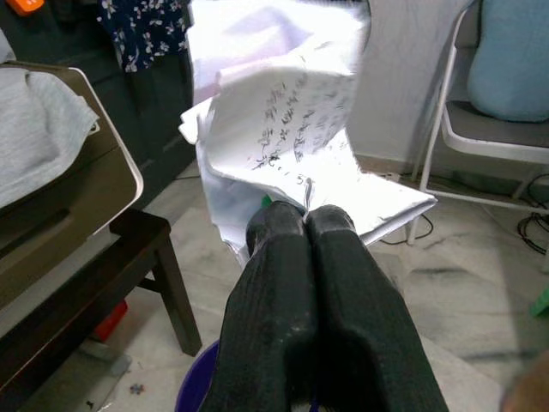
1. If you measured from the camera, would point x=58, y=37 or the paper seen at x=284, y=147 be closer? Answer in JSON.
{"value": "paper seen at x=284, y=147"}
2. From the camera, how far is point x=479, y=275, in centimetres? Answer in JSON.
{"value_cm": 103.7}
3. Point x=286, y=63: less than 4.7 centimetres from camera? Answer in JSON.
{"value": false}
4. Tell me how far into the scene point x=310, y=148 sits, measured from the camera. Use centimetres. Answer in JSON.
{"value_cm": 12.8}
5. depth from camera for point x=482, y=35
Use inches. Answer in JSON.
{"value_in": 39.9}
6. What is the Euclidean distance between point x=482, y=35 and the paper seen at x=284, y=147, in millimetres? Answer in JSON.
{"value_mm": 1186}
